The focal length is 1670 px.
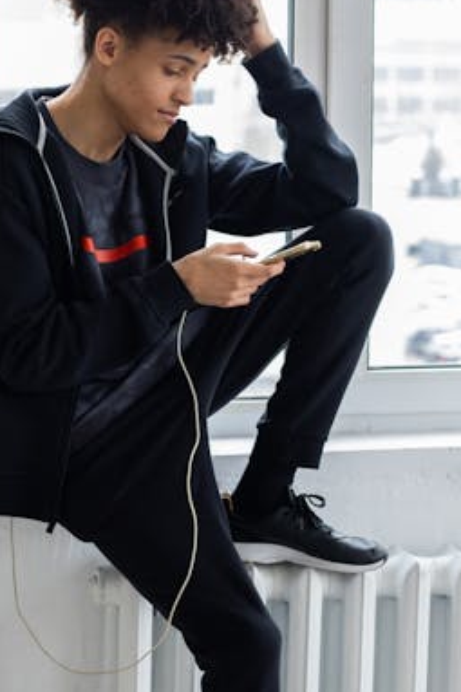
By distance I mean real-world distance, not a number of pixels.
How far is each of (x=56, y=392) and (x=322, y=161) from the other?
0.50 meters

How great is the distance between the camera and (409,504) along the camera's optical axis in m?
2.64

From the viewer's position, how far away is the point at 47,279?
7.05 feet

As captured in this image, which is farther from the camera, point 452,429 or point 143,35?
point 452,429

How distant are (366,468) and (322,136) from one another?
56 cm

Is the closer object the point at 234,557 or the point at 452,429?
the point at 234,557

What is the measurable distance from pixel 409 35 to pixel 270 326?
2.07ft

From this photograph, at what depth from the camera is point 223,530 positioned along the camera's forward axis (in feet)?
7.50

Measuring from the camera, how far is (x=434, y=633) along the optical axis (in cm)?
260

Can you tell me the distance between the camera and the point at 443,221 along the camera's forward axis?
9.12 ft

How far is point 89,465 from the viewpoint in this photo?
225cm

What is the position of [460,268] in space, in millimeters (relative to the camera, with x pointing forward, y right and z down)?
(2795, 382, -129)

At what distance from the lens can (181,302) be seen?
217 cm

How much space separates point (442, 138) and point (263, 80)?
0.52m

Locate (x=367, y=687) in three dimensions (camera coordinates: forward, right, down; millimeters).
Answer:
(2482, 205, 510)

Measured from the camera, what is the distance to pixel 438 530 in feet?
8.73

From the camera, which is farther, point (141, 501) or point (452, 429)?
point (452, 429)

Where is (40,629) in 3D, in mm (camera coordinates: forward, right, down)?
(2507, -288, 430)

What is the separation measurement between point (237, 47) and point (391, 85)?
1.73ft

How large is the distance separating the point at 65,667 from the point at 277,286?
67 centimetres

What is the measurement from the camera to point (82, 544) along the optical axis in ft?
8.22
